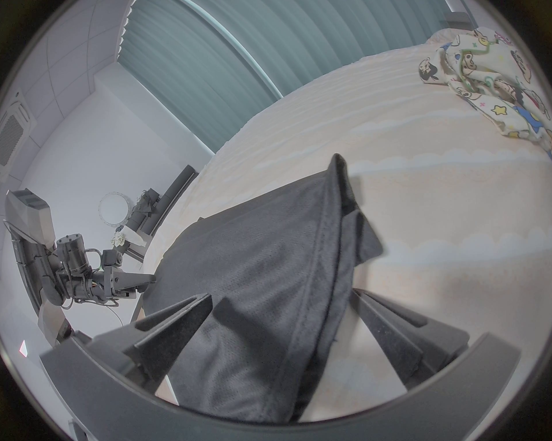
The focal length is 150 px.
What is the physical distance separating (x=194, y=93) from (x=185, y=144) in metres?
0.829

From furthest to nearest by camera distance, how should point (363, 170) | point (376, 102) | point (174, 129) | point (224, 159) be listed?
point (174, 129)
point (224, 159)
point (376, 102)
point (363, 170)

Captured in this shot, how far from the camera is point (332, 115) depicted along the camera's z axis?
0.754 ft

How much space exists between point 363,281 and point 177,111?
2.764 m

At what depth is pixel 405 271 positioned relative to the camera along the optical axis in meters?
0.064

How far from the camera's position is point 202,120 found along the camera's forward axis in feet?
5.731

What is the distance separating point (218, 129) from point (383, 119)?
7.412ft

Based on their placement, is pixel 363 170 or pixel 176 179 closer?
pixel 363 170

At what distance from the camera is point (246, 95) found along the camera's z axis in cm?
129.9

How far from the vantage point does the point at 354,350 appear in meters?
0.057

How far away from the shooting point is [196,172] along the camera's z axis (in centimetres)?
211.9

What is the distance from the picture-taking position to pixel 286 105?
1.933 feet

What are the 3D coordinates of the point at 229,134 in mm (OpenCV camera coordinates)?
(-647, -1204, 1863)

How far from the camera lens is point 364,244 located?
0.273ft

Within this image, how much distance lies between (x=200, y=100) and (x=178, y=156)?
0.904 meters

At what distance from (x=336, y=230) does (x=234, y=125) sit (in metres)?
2.114

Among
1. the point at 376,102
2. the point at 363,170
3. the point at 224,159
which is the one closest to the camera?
the point at 363,170

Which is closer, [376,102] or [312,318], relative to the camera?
[312,318]

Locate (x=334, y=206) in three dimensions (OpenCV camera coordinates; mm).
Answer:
(39, -10, 96)

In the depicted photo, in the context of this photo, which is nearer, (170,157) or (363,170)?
(363,170)

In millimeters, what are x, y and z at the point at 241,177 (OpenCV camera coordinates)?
(-73, -92, 306)

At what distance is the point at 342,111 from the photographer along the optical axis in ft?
0.703

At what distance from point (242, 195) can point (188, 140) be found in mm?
2519
